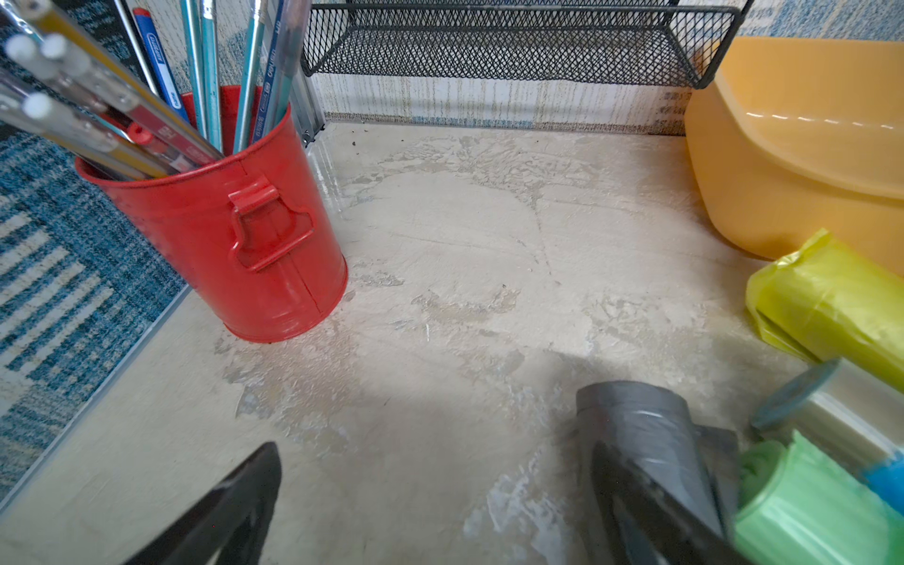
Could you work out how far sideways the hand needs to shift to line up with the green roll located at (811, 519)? Right: 11.9 cm.
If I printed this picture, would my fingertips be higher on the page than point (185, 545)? Yes.
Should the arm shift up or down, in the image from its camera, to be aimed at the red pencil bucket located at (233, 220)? Up.
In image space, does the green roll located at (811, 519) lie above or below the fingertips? Below.
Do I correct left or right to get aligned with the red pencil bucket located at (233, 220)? Left.
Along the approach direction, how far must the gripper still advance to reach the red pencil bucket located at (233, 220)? 6.8 cm.
